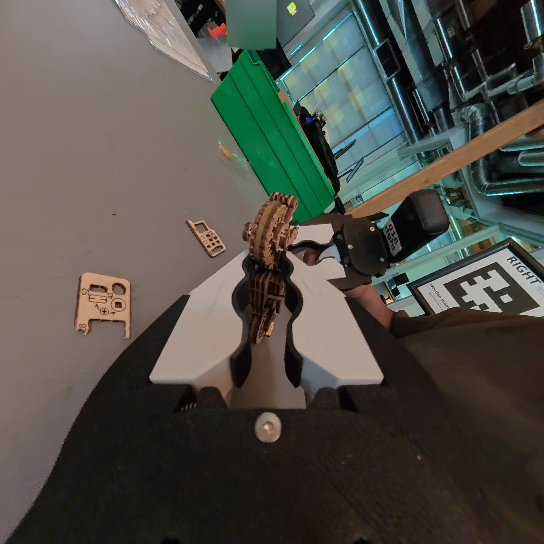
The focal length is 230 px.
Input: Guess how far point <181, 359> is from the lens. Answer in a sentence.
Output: The camera sees point <181, 359> at a depth of 6.9 cm.
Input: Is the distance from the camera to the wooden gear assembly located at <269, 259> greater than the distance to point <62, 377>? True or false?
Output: True.
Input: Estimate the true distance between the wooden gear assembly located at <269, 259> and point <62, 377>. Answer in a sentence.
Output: A straight line from the wooden gear assembly located at <269, 259> to point <62, 377> would be 10.3 cm long.
